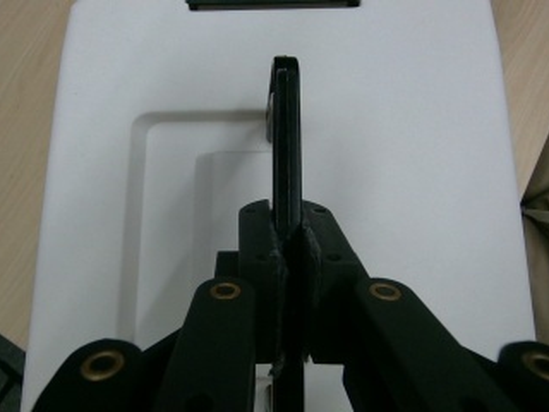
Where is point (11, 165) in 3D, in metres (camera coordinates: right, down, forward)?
(-0.269, -0.041, 0.360)

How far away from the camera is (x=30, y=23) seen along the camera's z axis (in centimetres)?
40.1

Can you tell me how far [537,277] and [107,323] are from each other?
452mm

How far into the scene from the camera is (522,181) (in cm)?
34.3

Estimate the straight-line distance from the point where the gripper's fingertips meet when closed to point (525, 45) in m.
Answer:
0.39

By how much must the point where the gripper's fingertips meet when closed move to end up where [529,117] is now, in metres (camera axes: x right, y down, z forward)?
(0.232, -0.089, 0.243)

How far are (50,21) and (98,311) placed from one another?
1.384ft

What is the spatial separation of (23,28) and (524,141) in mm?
532

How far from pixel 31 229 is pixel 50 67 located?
178mm

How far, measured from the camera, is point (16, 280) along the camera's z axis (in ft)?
1.09

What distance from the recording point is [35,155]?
0.36m

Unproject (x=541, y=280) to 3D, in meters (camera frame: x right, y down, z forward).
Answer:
(0.283, 0.080, 0.414)

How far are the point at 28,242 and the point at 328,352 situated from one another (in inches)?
14.21

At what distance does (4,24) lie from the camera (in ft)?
1.32

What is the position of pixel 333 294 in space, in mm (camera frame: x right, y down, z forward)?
(11, 17, 74)

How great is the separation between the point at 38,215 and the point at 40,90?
139mm

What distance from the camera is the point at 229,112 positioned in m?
0.13

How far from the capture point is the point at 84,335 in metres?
0.11

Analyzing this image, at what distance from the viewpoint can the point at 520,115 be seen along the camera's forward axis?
0.36 m

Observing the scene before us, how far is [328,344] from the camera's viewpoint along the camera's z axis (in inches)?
2.98
